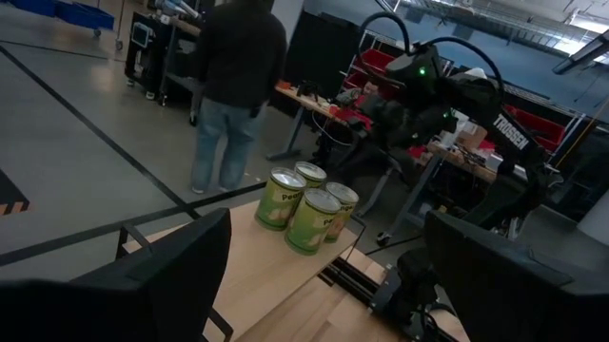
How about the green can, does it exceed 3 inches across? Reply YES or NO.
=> NO.
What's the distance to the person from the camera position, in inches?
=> The camera is separated from the person by 74.4 inches.
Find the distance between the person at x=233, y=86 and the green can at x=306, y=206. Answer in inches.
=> The distance of the person from the green can is about 61.7 inches.
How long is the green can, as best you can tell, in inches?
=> A ruler laid along the green can would read about 4.5 inches.
